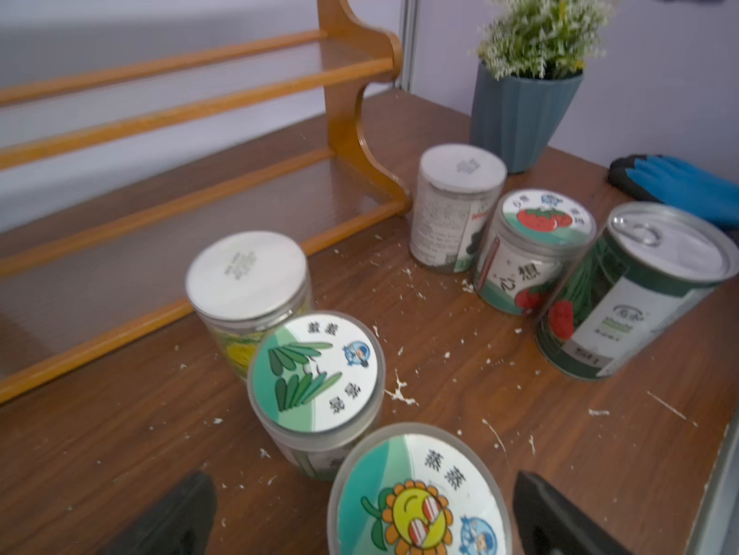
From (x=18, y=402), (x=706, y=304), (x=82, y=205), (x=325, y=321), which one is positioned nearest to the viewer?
(x=325, y=321)

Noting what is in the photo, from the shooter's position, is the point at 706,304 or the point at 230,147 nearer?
the point at 706,304

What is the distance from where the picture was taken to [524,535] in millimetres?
79

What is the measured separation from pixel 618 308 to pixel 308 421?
0.225 m

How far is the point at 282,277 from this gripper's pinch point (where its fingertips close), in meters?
0.144

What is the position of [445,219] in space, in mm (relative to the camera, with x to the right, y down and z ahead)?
(74, -51, 315)

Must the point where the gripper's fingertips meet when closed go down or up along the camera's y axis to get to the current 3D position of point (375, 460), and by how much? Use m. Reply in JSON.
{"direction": "down", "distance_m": 0.022}

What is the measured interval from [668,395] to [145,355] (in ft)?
1.522

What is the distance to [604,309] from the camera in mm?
233

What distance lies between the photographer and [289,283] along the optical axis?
20.8 cm

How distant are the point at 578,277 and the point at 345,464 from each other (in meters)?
0.222

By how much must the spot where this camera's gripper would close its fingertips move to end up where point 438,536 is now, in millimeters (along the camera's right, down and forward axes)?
(31, 41, 30)

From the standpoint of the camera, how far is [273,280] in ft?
0.688

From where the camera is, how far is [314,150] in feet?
1.670

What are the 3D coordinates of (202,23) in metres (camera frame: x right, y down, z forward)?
(-0.247, -0.349, 0.480)

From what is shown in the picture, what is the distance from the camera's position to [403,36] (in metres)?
0.749

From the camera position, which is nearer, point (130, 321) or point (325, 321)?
point (325, 321)

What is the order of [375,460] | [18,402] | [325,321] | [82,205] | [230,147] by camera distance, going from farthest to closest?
1. [230,147]
2. [82,205]
3. [18,402]
4. [325,321]
5. [375,460]

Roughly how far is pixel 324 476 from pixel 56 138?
0.923 feet

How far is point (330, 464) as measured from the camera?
0.182 metres

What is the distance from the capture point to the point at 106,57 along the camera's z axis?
16.76 inches

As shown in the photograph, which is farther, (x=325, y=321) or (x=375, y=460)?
(x=325, y=321)

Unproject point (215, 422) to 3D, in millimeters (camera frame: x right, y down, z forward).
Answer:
(-123, 108, 237)

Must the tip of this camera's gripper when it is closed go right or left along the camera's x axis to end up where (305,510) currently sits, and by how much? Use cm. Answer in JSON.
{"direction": "left", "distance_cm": 4.1}

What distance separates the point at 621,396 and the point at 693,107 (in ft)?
1.391

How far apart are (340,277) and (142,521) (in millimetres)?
280

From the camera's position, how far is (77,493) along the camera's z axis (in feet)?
0.644
